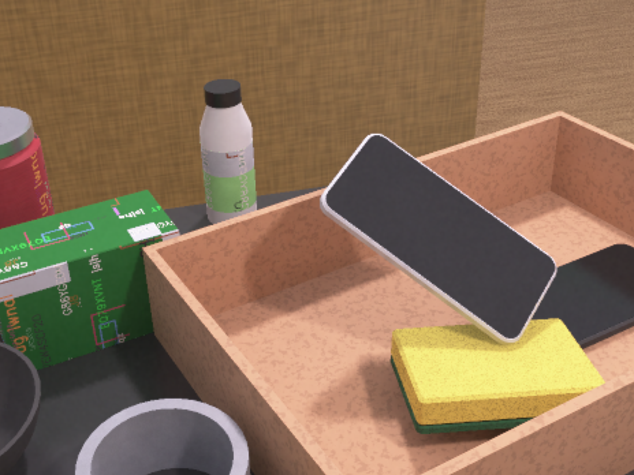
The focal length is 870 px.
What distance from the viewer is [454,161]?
2.292ft

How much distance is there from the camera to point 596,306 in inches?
24.77

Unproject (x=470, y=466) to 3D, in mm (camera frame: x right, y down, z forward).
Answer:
(72, 108, 425)

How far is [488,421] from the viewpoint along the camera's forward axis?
51.9 cm

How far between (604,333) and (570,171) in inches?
7.49

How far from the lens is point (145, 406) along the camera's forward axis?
0.495m

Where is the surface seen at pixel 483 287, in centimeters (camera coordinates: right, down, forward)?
(10.2, 3.1, 55.4)

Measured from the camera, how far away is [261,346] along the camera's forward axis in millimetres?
608

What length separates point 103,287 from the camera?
586 millimetres

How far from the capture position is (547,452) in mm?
458

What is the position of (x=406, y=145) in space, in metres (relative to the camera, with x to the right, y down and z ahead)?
(0.123, -0.128, 1.214)

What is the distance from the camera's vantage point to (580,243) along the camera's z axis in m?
0.710

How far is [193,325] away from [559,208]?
36.6cm

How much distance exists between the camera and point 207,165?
719 millimetres
